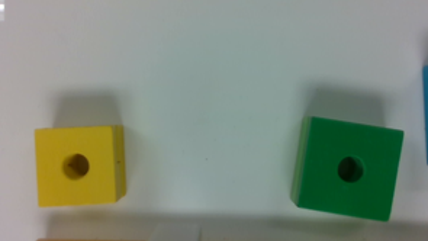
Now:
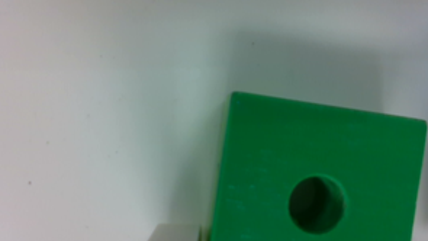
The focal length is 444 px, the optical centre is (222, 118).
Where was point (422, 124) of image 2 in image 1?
[401, 132]
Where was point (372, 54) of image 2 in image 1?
[379, 94]
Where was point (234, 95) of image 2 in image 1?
[312, 118]
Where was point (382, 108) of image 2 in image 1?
[384, 122]
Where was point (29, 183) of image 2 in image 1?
[206, 159]
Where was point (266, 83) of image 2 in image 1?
[323, 109]
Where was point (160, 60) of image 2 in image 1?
[269, 98]
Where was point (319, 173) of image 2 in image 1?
[352, 155]
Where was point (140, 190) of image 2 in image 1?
[259, 163]
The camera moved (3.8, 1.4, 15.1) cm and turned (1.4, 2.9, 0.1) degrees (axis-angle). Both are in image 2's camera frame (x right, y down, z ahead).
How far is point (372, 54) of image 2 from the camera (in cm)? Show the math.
In image 1: (379, 94)
Lens distortion: small
Without the rotation = (379, 94) rotated by (-1.4, -2.9, -0.1) degrees = (354, 105)
Disparity in y = 105 - 54 = 51 px
Pixels from centre = 105 - 118 = -13 px
Depth = (focal length * move down - pixels from centre * move ahead) / disparity = (444 * 1.4 - (-13) * 15.1) / 51 = (621.6 - (-196.3)) / 51 = 817.9 / 51 = 16.0 cm
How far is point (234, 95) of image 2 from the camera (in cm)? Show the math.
In image 1: (312, 118)
Lens distortion: small
Without the rotation = (312, 118) rotated by (-1.4, -2.9, -0.1) degrees = (289, 129)
Disparity in x = 289 - 234 = 55 px
Pixels from centre = 289 - 222 = 67 px
Depth = (focal length * move right - pixels from centre * move ahead) / disparity = (444 * 3.8 - 67 * 15.1) / 55 = (1687.2 - 1011.7) / 55 = 675.5 / 55 = 12.3 cm
